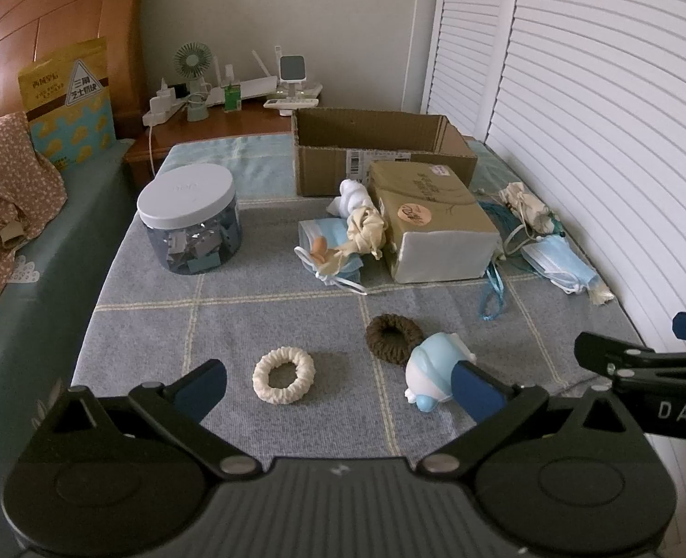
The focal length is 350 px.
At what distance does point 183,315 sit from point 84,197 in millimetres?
523

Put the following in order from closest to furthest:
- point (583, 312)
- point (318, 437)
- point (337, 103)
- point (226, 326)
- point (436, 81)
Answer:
point (318, 437)
point (226, 326)
point (583, 312)
point (436, 81)
point (337, 103)

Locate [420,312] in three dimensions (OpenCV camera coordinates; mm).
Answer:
(67, 28, 292)

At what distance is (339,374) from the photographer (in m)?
0.248

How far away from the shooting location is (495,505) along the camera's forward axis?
4.5cm

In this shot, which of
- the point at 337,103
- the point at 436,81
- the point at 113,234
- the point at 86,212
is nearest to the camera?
the point at 86,212

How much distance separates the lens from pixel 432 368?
0.211m

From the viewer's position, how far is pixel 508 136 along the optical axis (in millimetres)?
539

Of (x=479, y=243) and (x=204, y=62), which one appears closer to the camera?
(x=479, y=243)

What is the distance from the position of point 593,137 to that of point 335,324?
0.408m

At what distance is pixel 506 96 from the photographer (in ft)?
1.704

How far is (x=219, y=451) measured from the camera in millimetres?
63

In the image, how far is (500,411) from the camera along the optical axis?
0.077 metres

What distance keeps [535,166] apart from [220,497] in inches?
23.00

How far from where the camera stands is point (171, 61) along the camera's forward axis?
0.805 m

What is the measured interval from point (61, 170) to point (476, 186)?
0.894 meters

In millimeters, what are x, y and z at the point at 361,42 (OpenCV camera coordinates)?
(57, -720, 875)

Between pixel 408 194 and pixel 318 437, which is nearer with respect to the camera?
pixel 318 437

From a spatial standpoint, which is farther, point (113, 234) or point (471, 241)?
point (113, 234)

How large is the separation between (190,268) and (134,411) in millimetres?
254

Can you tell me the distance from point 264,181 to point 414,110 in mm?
816

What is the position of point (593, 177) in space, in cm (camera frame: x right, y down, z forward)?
(33.2, -13.5, 35.4)

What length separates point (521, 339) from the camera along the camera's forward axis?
10.85 inches
